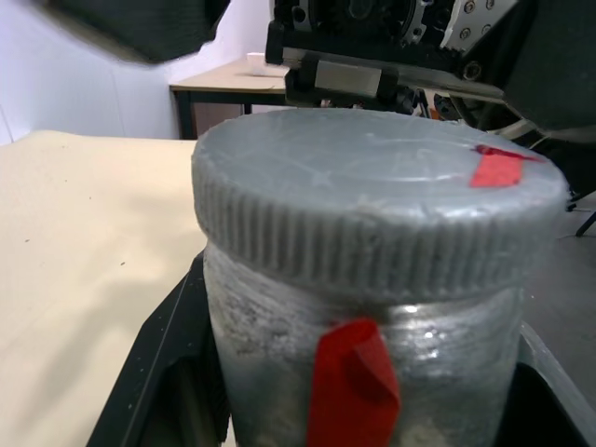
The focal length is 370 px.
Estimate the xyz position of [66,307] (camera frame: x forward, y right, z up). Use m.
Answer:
(0.306, -0.194, -0.070)

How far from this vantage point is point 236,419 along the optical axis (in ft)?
0.211

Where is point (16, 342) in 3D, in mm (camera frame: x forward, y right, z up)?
(277, -215, -90)

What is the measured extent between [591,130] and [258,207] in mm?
86

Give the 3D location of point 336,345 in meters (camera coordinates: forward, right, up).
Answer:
(0.057, 0.006, -0.019)

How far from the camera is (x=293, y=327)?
0.058 metres

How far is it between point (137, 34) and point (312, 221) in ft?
0.255

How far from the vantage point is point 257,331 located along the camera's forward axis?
0.058 m

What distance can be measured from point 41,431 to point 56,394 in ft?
0.081

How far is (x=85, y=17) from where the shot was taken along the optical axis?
3.22 inches

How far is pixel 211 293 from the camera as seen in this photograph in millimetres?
62

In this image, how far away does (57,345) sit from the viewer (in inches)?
10.77

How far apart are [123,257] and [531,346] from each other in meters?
0.372

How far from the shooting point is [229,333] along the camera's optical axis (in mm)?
60

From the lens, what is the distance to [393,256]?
5.3 centimetres

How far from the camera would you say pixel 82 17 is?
0.082 metres

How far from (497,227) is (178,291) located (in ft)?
0.190
